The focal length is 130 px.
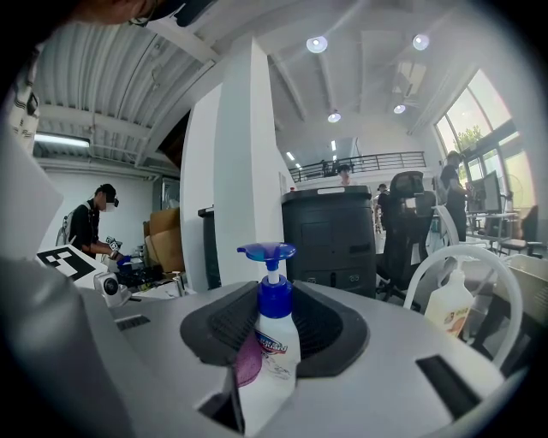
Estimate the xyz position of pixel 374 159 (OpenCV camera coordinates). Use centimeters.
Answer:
(403.5, -238.2, 419.1)

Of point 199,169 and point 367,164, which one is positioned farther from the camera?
point 367,164

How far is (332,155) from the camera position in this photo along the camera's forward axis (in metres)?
5.44

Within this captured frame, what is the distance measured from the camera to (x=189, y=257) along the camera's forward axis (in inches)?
41.91

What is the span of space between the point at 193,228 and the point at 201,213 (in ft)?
0.95

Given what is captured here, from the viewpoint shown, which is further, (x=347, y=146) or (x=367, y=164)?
(x=347, y=146)

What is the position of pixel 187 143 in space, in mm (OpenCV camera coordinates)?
(-887, -773, 1074)

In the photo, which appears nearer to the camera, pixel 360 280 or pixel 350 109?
pixel 360 280

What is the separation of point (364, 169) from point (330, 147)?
1.84 meters

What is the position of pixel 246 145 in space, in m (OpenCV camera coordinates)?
(-0.104, -0.268, 0.436)

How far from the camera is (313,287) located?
0.303 feet

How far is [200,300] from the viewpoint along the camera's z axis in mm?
66

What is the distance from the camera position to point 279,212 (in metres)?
0.61

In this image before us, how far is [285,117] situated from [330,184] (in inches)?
130.78

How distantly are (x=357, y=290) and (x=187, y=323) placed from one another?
0.80 meters

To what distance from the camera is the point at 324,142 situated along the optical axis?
5.11 m

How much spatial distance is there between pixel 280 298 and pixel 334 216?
0.60 meters

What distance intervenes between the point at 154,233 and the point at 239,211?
1.18 m

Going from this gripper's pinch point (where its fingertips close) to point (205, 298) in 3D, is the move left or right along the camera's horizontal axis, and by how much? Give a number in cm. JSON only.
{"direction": "left", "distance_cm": 3.7}

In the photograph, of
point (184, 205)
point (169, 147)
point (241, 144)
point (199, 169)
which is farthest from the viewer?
point (169, 147)

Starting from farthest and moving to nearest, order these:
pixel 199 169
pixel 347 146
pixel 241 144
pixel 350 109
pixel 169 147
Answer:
pixel 347 146, pixel 350 109, pixel 169 147, pixel 199 169, pixel 241 144

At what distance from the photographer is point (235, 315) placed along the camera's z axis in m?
0.07

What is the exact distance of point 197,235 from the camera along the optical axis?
1138mm

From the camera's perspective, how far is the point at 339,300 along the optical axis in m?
0.07

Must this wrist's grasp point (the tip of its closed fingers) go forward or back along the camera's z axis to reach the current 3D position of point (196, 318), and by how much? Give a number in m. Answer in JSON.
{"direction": "back", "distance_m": 0.056}

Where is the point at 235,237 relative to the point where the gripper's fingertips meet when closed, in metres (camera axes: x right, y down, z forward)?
(-0.137, 0.016, 0.354)

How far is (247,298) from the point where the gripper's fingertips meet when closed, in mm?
24
